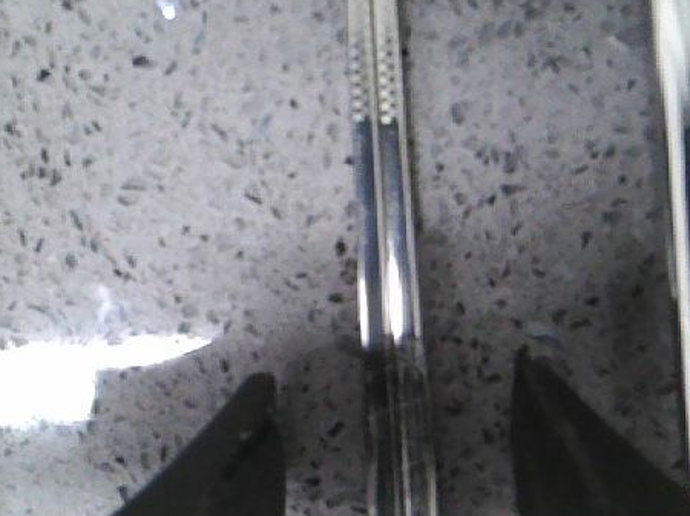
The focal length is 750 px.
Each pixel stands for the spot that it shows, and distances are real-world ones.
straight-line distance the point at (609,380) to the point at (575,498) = 1.8 inches
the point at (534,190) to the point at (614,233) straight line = 0.6 inches
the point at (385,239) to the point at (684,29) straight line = 2.3 inches
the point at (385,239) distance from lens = 4.8 inches
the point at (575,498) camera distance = 3.2 inches
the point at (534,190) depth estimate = 4.7 inches
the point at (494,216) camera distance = 4.8 inches
